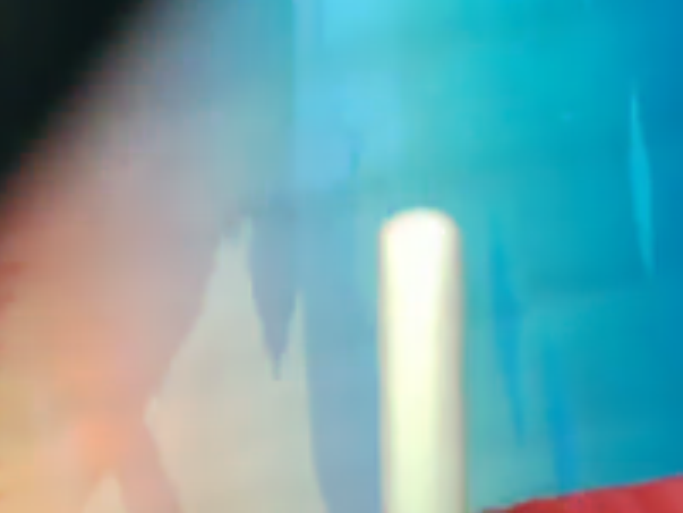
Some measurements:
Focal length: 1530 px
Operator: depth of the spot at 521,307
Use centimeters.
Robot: around 45.4 centimeters
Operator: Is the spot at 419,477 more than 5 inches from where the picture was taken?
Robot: yes
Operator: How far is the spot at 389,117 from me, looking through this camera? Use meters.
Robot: around 0.448 meters
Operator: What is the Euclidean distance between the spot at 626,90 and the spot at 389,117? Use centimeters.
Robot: around 7.1 centimeters
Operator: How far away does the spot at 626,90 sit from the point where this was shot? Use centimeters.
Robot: around 44.8 centimeters
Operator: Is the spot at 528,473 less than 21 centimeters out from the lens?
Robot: no
